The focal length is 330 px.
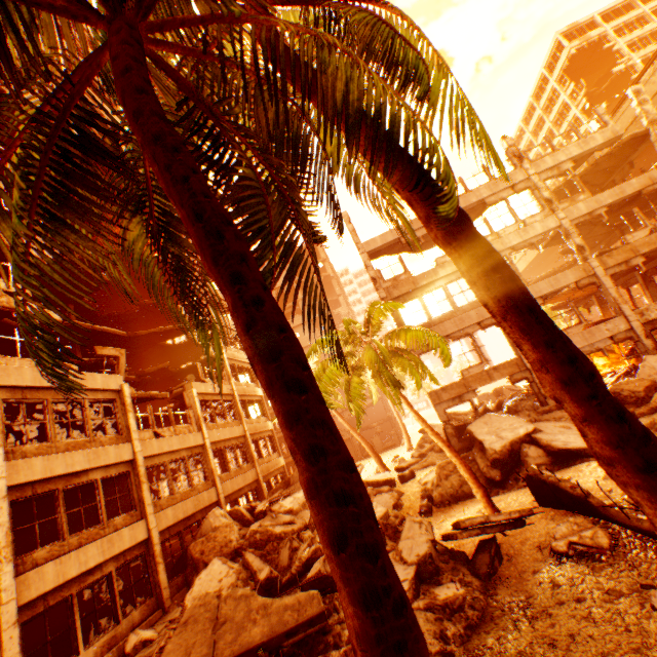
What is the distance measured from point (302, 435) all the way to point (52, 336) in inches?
73.3

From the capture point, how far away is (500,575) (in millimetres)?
8070

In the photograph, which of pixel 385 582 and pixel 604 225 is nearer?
pixel 385 582

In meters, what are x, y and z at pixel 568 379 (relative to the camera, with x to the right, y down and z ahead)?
(1.76, 0.37, 2.41)

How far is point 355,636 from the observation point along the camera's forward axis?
108 cm

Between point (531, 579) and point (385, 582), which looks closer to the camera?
point (385, 582)

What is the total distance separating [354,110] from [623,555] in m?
9.63

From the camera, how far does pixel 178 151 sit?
1.43 metres

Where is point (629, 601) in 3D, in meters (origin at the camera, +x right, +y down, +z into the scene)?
(5.32, 4.81, 5.80)

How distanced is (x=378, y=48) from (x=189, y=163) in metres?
3.43

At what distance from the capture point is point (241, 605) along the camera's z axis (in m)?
8.02

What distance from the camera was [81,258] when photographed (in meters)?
19.3

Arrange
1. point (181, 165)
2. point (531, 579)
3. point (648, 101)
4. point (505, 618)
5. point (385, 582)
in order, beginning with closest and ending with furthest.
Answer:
1. point (385, 582)
2. point (181, 165)
3. point (505, 618)
4. point (531, 579)
5. point (648, 101)

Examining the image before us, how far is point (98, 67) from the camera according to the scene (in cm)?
194

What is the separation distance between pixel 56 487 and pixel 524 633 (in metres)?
13.0

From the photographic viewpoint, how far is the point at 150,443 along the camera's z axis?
14.6 m

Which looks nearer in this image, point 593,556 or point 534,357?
point 534,357

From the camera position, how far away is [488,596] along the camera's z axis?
7637mm

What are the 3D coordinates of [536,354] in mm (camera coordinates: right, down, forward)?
(1571, 198, 2482)

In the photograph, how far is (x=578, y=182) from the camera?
1745 cm

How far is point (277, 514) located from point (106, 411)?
33.3ft

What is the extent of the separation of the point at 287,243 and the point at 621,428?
3.01 meters

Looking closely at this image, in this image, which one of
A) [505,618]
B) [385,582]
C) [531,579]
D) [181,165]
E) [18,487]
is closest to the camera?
[385,582]
